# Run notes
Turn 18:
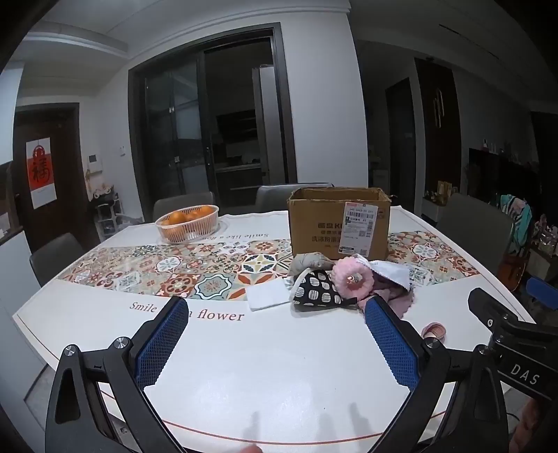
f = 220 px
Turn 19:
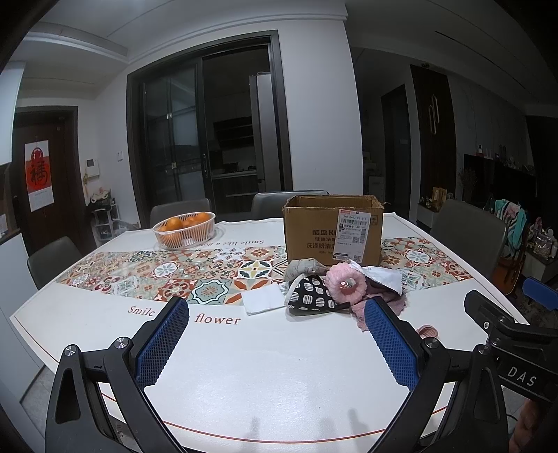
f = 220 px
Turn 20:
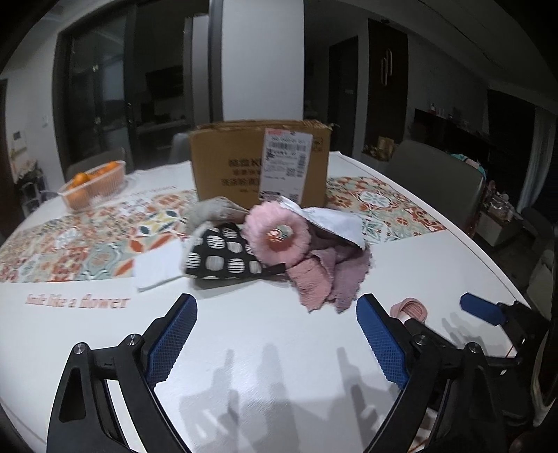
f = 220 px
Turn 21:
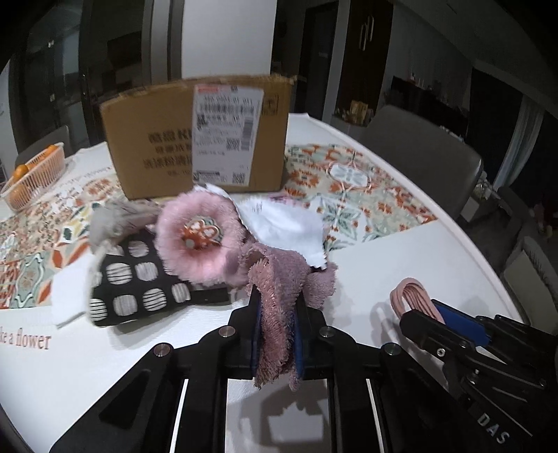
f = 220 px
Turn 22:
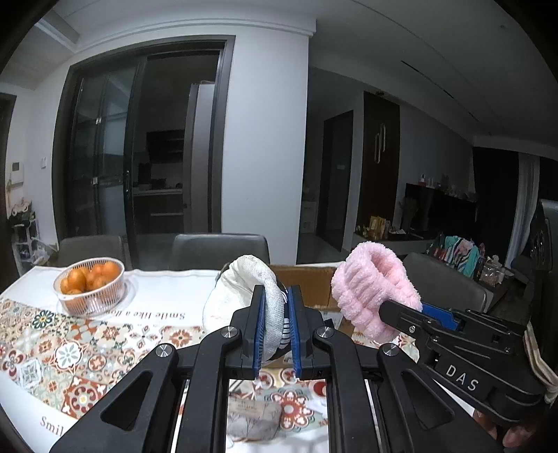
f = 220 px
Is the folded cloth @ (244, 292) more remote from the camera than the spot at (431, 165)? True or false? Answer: False
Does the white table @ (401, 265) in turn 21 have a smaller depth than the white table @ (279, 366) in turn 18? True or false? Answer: True
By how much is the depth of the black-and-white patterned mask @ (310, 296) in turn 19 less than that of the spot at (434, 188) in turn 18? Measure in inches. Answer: 73.2
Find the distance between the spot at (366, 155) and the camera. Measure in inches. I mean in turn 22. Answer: 95.5
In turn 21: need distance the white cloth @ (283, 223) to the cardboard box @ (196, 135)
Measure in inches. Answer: 5.9
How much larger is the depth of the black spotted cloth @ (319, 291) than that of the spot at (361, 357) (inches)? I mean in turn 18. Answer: 3.9
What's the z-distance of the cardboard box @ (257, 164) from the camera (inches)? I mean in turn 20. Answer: 13.2
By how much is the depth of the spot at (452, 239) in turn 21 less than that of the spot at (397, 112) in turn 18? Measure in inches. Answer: 92.5
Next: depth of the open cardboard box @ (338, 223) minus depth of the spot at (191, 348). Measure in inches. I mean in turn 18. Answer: 6.9
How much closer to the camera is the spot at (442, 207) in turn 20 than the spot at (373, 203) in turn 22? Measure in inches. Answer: 86.6
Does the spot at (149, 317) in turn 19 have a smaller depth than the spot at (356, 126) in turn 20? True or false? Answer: True
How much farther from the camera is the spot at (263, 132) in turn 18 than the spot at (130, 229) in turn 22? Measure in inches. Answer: 13.7
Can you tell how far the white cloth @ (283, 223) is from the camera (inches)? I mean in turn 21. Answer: 6.5
